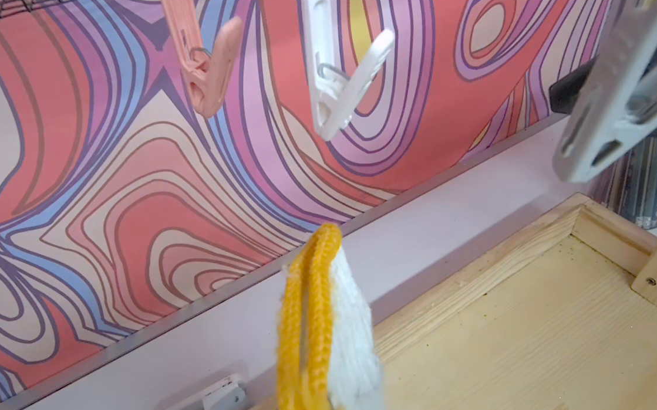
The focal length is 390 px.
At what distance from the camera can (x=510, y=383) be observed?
1.275ft

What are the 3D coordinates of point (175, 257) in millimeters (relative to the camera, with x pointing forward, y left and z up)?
(477, 191, -61)

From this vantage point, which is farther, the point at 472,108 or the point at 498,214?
the point at 472,108

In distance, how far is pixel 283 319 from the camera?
0.098 m

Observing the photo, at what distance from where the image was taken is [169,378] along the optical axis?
0.432 meters

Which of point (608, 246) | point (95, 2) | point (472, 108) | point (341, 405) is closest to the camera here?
point (341, 405)

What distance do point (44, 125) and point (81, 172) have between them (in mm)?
52

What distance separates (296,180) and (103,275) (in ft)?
0.831

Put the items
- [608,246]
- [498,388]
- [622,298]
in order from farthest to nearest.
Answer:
1. [608,246]
2. [622,298]
3. [498,388]

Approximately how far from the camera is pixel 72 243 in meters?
0.403

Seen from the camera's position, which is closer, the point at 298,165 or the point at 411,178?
the point at 298,165

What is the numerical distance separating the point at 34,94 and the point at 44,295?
211 mm

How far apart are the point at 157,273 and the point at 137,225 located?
7.2 centimetres

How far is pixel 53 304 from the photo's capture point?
423mm

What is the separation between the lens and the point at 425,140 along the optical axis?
59.4 cm

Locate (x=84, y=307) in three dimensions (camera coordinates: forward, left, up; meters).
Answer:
(0.444, 0.287, -0.113)

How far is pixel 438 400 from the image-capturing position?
38.4cm

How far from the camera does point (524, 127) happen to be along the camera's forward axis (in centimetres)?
69.0

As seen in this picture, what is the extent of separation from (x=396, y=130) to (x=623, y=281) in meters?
0.303

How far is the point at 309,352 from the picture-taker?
8.9 cm

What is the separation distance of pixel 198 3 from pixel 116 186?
0.193m

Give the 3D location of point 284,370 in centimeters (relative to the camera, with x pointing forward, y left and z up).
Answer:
(8.8, 1.0, -3.5)

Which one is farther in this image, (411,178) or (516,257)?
(411,178)
